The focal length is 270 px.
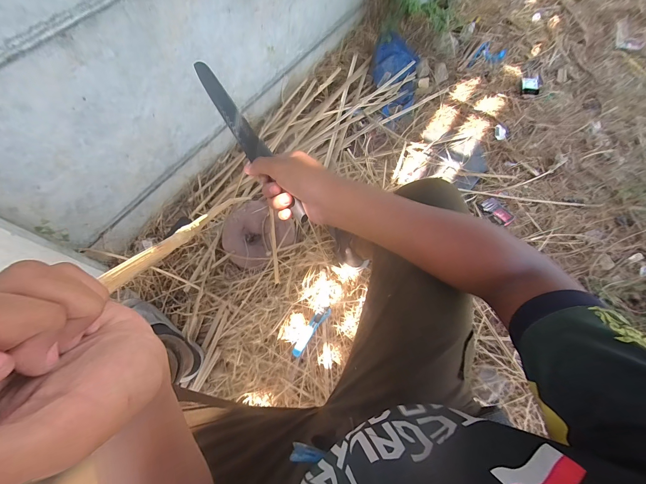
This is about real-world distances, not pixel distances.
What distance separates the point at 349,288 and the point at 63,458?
70.4cm

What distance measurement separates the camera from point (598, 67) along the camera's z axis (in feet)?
3.476

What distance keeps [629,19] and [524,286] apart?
164.9 centimetres

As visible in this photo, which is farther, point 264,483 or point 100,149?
point 100,149

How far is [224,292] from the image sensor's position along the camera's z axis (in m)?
0.799

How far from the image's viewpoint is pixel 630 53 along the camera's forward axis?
1057 mm

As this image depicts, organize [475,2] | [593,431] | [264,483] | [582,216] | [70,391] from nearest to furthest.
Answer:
[70,391]
[593,431]
[264,483]
[582,216]
[475,2]

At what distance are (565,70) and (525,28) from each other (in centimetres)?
28.2

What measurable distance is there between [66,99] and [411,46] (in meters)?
1.238

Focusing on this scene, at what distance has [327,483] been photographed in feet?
0.931

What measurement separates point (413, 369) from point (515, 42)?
147.5cm

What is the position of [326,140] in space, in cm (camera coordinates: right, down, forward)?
(1.3, -37.9, 102.5)

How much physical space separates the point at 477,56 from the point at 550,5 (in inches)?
19.18

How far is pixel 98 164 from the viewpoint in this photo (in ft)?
2.234

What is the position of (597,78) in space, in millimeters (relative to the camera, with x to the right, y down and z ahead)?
(1034, -616, 1037)

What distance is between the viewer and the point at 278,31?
0.913 m

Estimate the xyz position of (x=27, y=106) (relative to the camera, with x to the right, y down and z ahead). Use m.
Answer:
(-0.561, -0.258, 0.522)

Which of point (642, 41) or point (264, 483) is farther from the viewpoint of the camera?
point (642, 41)

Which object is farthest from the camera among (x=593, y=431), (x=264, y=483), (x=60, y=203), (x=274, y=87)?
(x=274, y=87)

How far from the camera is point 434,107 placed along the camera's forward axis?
42.57 inches

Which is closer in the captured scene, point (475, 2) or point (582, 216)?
point (582, 216)

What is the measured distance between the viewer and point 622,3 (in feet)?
3.782

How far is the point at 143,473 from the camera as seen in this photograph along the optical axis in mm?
191
